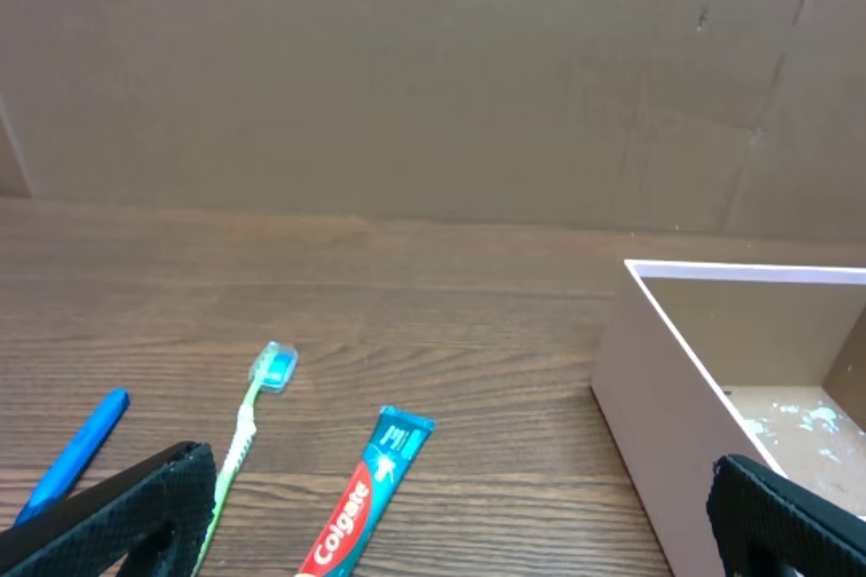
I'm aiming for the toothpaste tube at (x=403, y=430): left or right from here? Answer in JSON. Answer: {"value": "left"}
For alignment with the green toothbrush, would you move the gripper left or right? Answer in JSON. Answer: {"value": "left"}
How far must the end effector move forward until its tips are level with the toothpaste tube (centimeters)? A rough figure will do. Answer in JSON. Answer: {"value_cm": 17}
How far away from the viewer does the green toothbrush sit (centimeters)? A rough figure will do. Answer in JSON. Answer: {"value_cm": 36}
